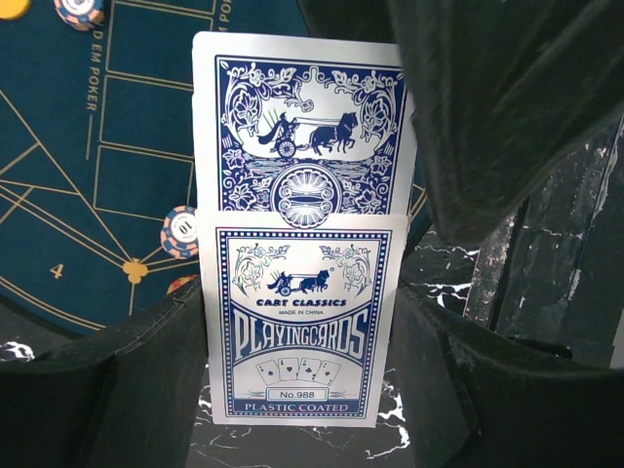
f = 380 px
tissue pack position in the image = Tissue pack not found.
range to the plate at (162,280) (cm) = Not found.
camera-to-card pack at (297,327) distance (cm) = 13.0
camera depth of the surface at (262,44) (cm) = 9.8
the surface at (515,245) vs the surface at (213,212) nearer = surface at (213,212)
